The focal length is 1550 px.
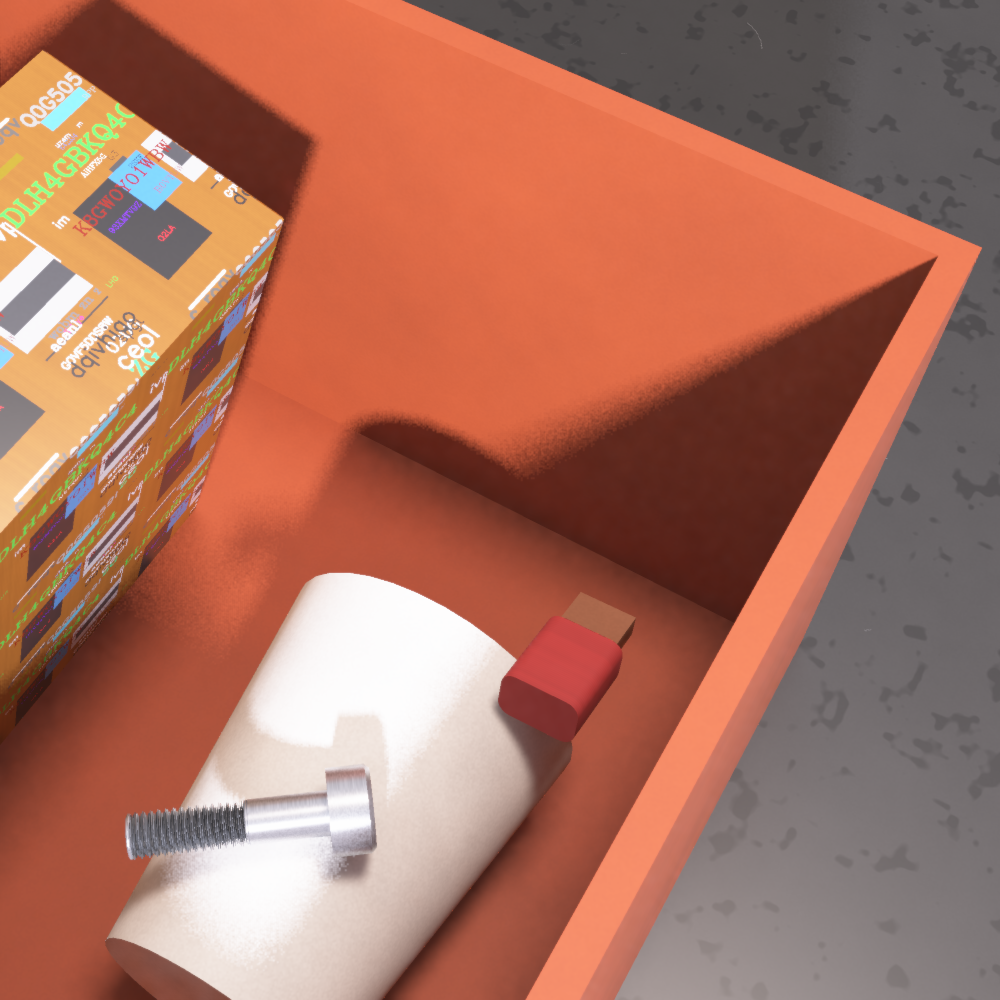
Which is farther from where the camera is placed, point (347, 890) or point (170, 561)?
point (170, 561)

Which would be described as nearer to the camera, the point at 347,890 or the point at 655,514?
the point at 347,890

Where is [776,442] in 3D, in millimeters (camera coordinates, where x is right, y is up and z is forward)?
(69, 14, 386)

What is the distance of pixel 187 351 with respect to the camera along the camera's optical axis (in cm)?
33.1

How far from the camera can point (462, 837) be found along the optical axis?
0.36 meters

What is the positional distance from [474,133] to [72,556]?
13.5 centimetres

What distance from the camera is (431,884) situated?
351 mm

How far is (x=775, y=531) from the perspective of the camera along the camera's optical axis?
1.358 ft

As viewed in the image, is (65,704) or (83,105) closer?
(83,105)

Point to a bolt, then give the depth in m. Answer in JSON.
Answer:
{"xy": [267, 820], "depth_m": 0.325}

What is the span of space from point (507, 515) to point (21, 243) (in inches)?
7.76

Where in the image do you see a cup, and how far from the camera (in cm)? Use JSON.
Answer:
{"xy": [430, 793], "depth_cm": 34.9}

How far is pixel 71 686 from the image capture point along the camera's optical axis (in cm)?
43.5

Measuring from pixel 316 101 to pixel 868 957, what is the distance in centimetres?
26.1

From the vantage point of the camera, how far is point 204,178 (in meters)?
0.33

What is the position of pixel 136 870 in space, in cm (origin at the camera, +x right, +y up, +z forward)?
(-9.5, -9.7, 40.7)

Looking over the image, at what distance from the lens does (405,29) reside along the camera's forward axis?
1.135 feet

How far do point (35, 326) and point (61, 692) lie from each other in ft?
0.52

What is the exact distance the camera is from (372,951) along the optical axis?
1.121 ft
